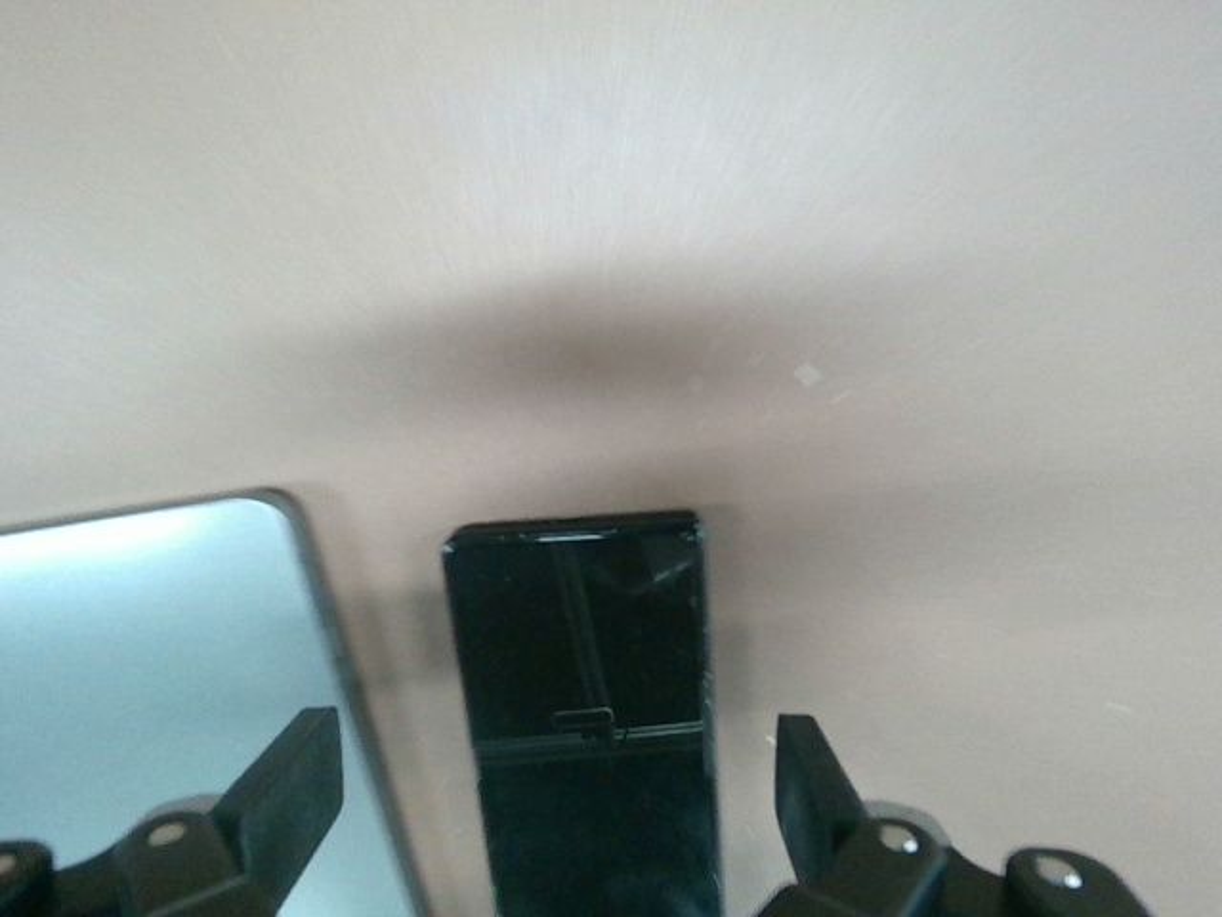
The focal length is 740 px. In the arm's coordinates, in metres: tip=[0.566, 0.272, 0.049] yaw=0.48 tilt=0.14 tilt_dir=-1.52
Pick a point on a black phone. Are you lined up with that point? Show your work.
Black phone: pixel (579, 619)
Going straight down, the gripper lands at: (581, 655)
Gap right in the picture ≈ 0.000 m
Gap up in the picture ≈ 0.010 m
Picture right, in the arm's axes = (cos(yaw), sin(yaw)) = (cos(0.48), sin(0.48)) = (0.887, 0.462)
Picture up, in the arm's axes = (-sin(yaw), cos(yaw)) = (-0.462, 0.887)
Move = gap right × picture right + gap up × picture up = 0.000 × (0.887, 0.462) + 0.010 × (-0.462, 0.887) = (-0.005, 0.009) m
Goal = tip + move = (0.566, 0.272) + (-0.005, 0.009) = (0.561, 0.281) m
Length of the move = √((-0.005)² + 0.009²) = 0.010 m
Lined up (within 0.02 m)? 0.010 < 0.02, so yes
